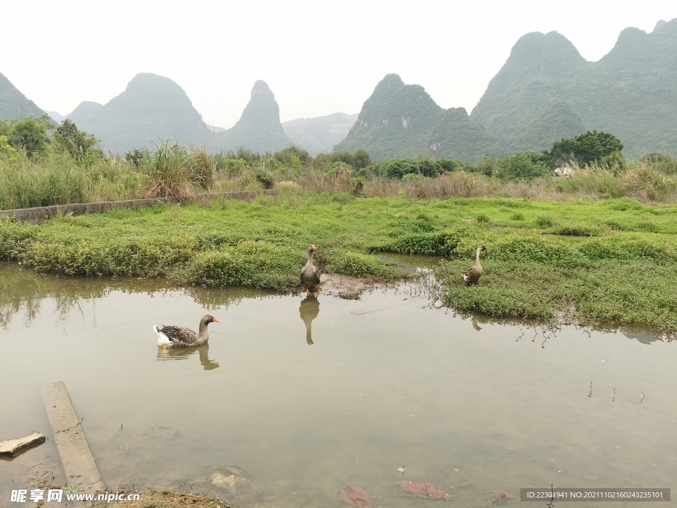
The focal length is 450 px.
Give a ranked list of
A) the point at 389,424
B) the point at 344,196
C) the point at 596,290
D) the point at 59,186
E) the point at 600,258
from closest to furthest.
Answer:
the point at 389,424 < the point at 596,290 < the point at 600,258 < the point at 59,186 < the point at 344,196

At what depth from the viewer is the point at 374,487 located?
321cm

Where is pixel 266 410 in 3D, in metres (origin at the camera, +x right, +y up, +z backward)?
(-0.66, -1.43, -4.09)

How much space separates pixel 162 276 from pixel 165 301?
4.13ft

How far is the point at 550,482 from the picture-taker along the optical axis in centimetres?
329

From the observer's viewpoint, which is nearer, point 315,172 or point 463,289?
point 463,289

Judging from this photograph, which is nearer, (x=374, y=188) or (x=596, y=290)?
(x=596, y=290)

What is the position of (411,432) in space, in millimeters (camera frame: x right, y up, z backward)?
(624, -1522, -3824)

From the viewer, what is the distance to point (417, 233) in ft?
39.0

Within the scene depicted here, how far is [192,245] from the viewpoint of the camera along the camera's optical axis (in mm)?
8992

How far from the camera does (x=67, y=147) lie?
69.2ft

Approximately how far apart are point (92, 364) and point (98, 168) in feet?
41.8

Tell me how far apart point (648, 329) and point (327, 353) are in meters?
4.47

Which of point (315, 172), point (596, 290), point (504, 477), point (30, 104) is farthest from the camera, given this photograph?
point (30, 104)

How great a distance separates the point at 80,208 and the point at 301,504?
1157cm

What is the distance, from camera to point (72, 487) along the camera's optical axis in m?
3.07

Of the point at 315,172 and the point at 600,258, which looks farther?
the point at 315,172

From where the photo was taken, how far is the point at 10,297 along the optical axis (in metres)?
7.03

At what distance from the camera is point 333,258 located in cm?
928

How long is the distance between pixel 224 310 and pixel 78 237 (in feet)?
14.3

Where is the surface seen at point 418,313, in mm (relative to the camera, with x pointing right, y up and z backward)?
(1223, -901, -6816)

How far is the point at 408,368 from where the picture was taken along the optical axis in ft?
16.3

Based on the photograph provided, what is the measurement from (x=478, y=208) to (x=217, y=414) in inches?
565
